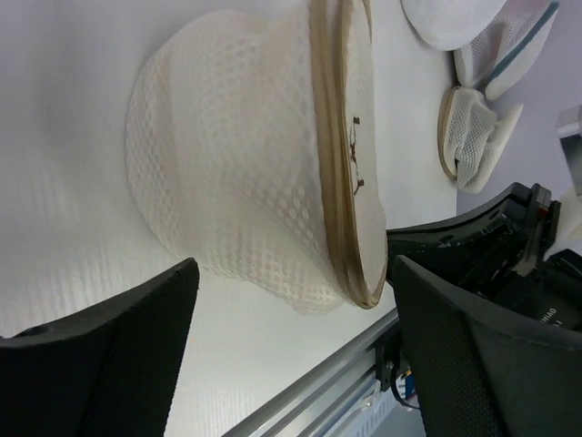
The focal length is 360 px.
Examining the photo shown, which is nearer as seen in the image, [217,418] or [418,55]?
[217,418]

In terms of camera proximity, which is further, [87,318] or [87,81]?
[87,81]

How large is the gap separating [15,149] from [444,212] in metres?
0.592

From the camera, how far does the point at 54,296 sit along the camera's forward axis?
0.171m

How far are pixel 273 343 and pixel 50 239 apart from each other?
18.6 cm

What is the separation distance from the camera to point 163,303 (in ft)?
0.365

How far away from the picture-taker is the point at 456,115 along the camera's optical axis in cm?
55.1

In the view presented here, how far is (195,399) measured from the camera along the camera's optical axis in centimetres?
24.0

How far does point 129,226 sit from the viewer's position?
0.198 meters

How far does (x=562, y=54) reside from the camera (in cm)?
59.4

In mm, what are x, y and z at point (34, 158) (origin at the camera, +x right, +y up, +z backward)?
(-120, 28, -162)

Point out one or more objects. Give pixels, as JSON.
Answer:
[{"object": "laundry bag", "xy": [235, 173]}]

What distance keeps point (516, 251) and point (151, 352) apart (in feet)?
0.597

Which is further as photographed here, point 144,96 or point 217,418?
point 217,418

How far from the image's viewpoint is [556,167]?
62.3cm

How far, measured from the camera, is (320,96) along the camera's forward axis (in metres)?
0.121

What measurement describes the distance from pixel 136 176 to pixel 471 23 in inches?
18.31

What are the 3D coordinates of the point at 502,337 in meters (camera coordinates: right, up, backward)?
(0.041, -0.023, -0.069)
